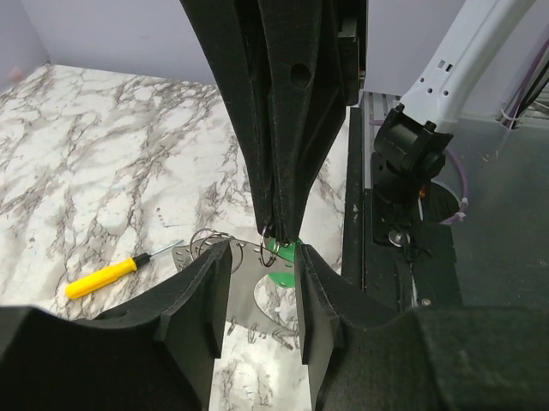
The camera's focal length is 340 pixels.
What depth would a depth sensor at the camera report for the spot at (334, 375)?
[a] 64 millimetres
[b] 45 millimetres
a
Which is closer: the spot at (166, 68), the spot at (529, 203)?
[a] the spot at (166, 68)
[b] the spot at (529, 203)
b
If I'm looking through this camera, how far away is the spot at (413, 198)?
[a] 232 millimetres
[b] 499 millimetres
b
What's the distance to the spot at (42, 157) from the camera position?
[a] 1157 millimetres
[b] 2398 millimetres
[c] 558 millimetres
c
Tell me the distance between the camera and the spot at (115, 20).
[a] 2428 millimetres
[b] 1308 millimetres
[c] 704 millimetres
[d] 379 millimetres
c
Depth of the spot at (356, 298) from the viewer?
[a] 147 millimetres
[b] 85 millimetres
b
